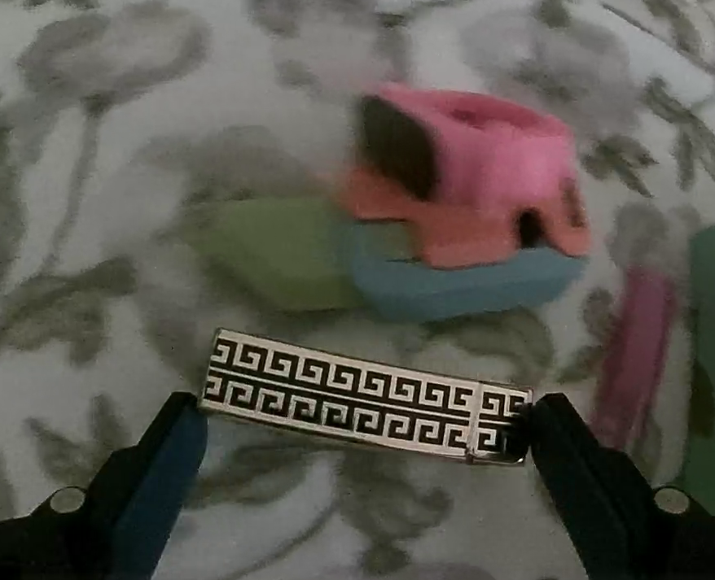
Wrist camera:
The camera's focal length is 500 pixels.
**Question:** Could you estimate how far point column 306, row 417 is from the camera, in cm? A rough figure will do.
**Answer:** 11 cm

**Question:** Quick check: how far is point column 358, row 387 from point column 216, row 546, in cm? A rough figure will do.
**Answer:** 6 cm

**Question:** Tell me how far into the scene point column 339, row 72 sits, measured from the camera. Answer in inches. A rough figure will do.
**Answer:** 6 in

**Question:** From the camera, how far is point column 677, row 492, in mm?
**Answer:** 73 mm

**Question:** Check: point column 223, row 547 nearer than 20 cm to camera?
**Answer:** yes

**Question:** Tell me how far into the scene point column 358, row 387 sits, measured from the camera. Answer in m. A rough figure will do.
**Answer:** 0.12 m

